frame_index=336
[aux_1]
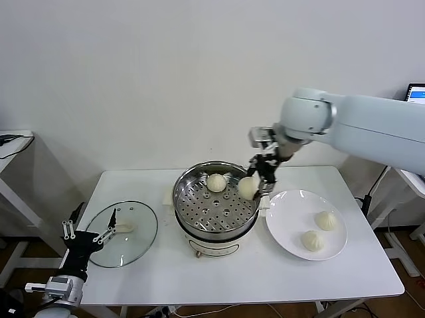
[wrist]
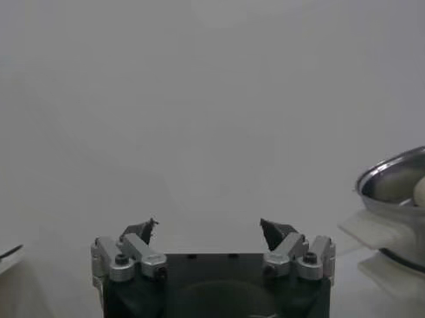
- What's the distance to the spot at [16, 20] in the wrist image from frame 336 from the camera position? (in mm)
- Approximately 541 millimetres
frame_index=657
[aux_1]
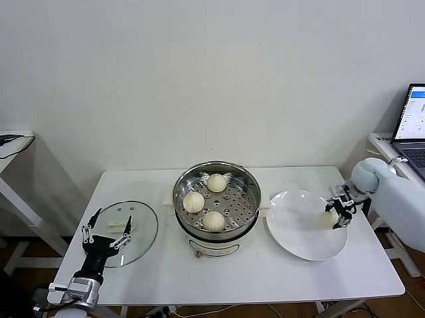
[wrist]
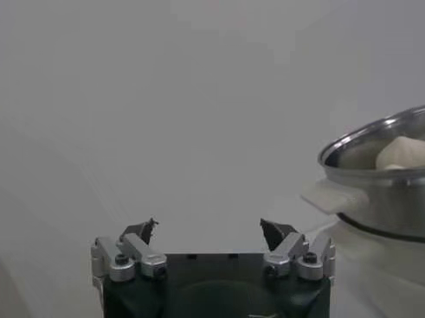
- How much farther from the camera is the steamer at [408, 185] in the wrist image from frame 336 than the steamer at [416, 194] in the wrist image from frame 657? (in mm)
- 181 millimetres
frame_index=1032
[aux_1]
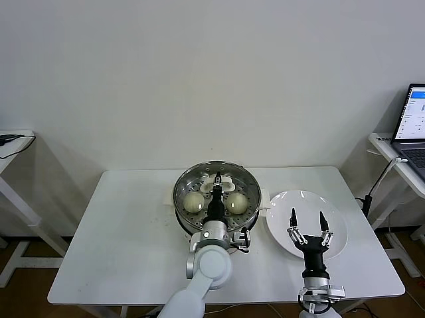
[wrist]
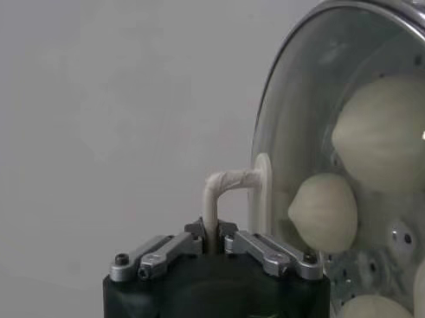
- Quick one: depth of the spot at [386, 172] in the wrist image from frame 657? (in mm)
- Approximately 281 millimetres
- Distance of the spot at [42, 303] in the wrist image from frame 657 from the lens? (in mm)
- Approximately 608 millimetres
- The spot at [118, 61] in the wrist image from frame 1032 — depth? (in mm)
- Approximately 456 millimetres
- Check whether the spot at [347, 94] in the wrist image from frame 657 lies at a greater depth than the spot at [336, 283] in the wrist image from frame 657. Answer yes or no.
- Yes
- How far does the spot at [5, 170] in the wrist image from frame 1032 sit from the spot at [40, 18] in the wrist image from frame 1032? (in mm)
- Approximately 252 millimetres
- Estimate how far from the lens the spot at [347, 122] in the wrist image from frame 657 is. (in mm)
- Approximately 637 millimetres
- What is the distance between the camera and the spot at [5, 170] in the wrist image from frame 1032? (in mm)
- Approximately 433 millimetres
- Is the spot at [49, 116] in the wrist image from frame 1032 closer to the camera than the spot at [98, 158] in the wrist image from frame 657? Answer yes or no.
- Yes
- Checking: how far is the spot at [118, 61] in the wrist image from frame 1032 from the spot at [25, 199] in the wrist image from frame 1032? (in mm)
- Approximately 270 millimetres
